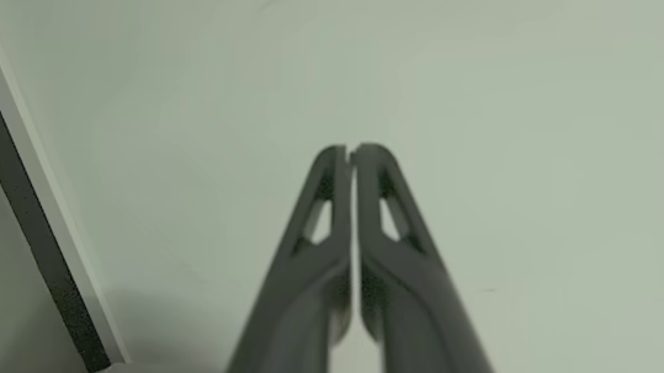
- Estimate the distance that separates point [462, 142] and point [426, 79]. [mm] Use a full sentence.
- Point [462, 142] and point [426, 79] are 88 mm apart.
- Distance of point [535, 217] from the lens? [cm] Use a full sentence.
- The camera sees point [535, 217] at a depth of 71.3 cm.
